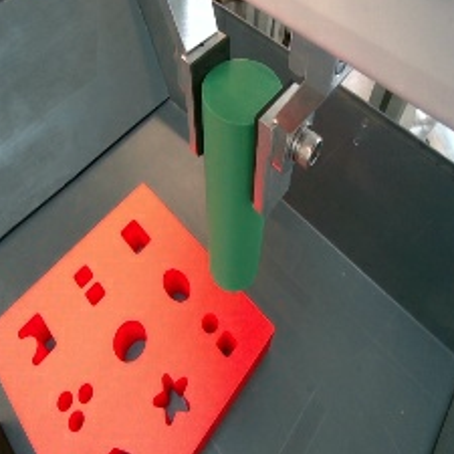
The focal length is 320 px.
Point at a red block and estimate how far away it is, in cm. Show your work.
Pixel: (91, 360)
Endpoints: (45, 275), (201, 447)
Span in pixels = sqrt((201 - 45)^2 + (447 - 275)^2) = 232 px
True span: about 23.0 cm
Depth = focal length * true span / span in pixels = 320 * 23.0 / 232 = 31.7 cm
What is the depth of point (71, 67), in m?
0.48
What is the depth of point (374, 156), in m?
0.34
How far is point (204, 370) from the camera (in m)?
0.33
